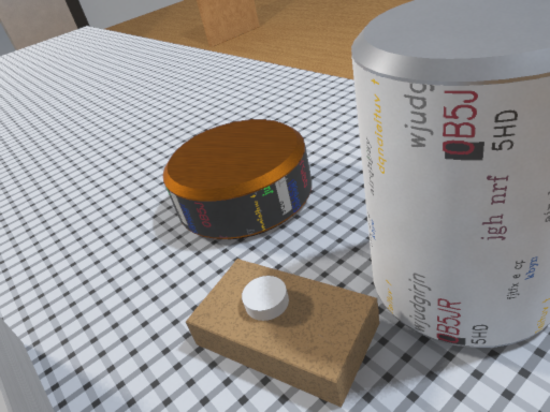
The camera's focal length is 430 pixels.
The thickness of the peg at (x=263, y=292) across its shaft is 0.018 m.
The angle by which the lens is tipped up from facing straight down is 54 deg.
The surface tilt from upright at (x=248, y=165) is 90 deg.
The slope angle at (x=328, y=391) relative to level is 90 deg.
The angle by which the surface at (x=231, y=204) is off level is 90 deg.
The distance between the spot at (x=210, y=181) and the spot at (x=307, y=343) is 0.104 m.
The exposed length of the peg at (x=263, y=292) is 0.006 m.
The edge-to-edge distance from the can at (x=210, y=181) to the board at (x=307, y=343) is 0.029 m.
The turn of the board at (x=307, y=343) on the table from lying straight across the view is 31 deg.
